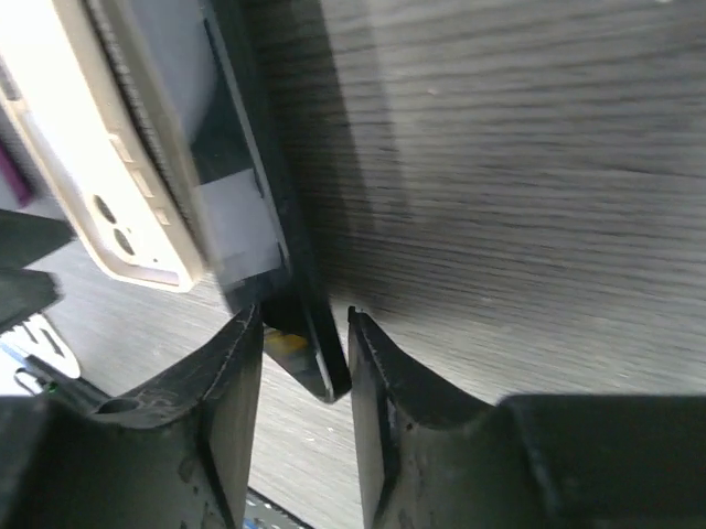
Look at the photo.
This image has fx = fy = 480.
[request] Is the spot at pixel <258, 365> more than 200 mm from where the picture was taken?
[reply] No
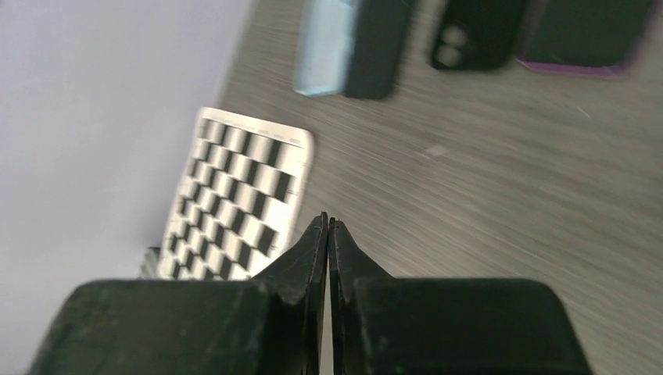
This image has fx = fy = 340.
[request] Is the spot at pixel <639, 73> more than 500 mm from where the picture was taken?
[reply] No
